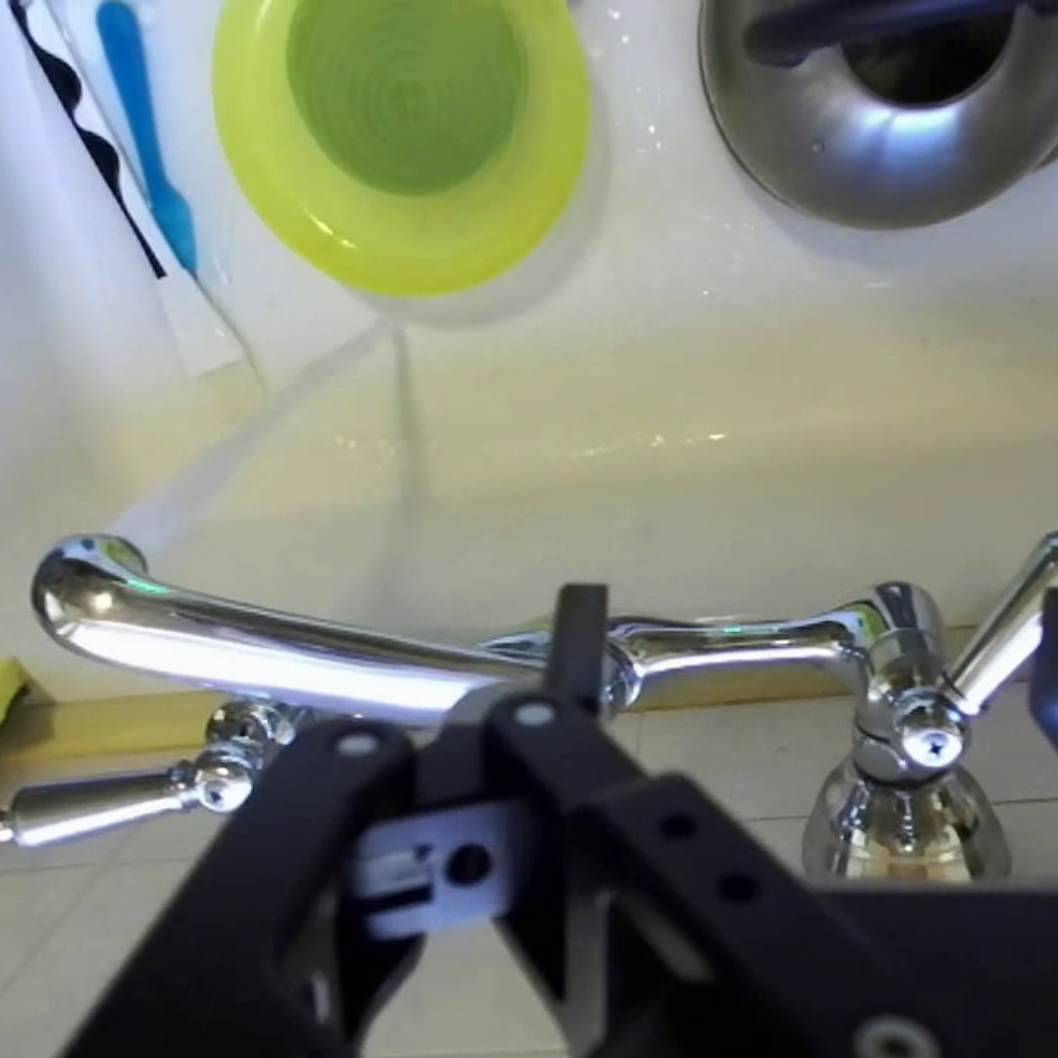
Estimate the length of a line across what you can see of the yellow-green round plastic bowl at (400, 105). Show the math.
Actual size ≈ 18.2 cm
Opposite edges: (224, 148), (585, 148)
Size in pixels = 585 − 224 = 361 px
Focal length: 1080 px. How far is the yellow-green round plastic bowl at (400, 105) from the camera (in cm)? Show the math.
Distance from the camera = focal length × actual size ÷ size in pixels = 1080 × 18.2 ÷ 361 = 54.4 cm
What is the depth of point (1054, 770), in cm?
42.3
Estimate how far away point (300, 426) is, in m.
0.65
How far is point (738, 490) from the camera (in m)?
0.62
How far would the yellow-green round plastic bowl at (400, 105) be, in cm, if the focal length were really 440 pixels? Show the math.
Distance from the camera = focal length × actual size ÷ size in pixels = 440 × 18.2 ÷ 361 = 22.2 cm
